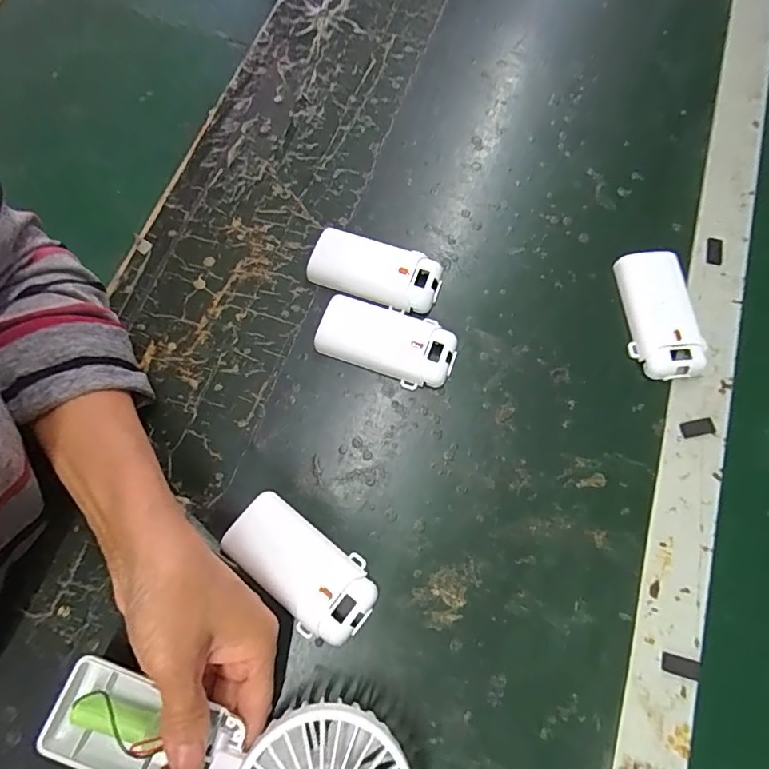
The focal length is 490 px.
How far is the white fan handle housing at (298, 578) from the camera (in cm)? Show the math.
Edge pixels: (238, 516), (362, 624)
Actual size ≈ 9.7 cm
Apparent size = sqrt((362 - 238)^2 + (624 - 516)^2) = 164 px
Distance from the camera = focal length * actual size / apparent size = 490 * 9.7 / 164 = 29.0 cm
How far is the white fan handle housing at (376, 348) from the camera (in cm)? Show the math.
Edge pixels: (322, 315), (452, 368)
Actual size ≈ 9.6 cm
Apparent size = sqrt((452 - 322)^2 + (368 - 315)^2) = 140 px
Distance from the camera = focal length * actual size / apparent size = 490 * 9.6 / 140 = 33.6 cm
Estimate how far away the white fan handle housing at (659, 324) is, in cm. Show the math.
Edge pixels: (649, 251), (672, 380)
Actual size ≈ 9.2 cm
Apparent size = sqrt((672 - 649)^2 + (380 - 251)^2) = 131 px
Distance from the camera = focal length * actual size / apparent size = 490 * 9.2 / 131 = 34.4 cm
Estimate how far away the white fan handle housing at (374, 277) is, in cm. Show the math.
Edge pixels: (312, 251), (439, 291)
Actual size ≈ 9.6 cm
Apparent size = sqrt((439 - 312)^2 + (291 - 251)^2) = 133 px
Distance from the camera = focal length * actual size / apparent size = 490 * 9.6 / 133 = 35.4 cm
